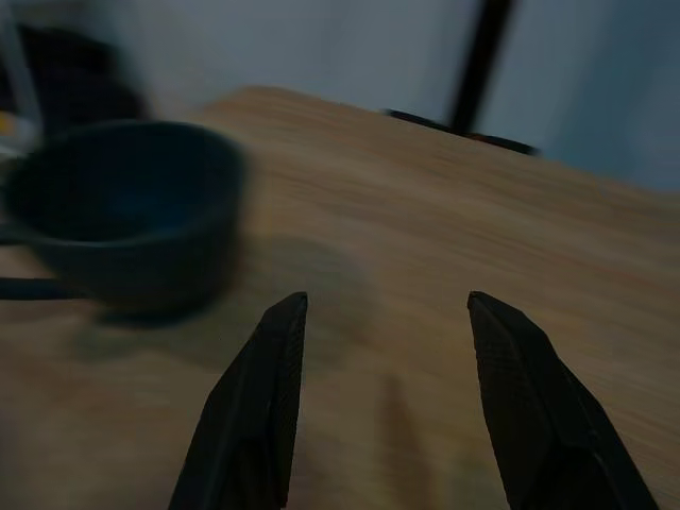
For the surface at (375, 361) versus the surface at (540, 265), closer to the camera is the surface at (375, 361).
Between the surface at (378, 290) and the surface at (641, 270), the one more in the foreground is the surface at (378, 290).
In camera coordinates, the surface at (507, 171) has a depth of 34.5 cm.
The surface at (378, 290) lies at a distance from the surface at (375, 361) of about 4.5 cm.
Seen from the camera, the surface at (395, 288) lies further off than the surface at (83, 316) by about 3.2 cm.
